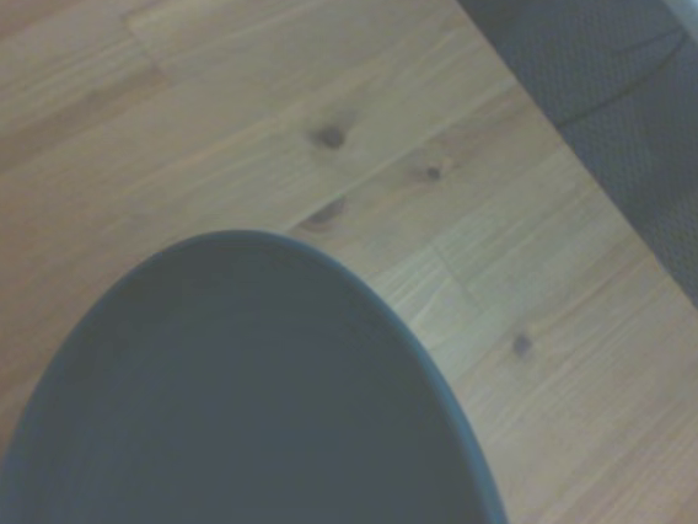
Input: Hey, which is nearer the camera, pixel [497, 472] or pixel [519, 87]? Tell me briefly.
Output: Pixel [497, 472] is nearer.
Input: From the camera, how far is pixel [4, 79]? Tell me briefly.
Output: About 0.351m.
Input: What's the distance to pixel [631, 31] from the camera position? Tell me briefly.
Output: 1.245m.
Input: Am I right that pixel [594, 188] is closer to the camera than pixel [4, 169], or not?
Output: Nope.
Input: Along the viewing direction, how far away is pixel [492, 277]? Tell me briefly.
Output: Its depth is about 0.397m.
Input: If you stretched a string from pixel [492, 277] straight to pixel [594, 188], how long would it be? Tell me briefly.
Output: 0.089m
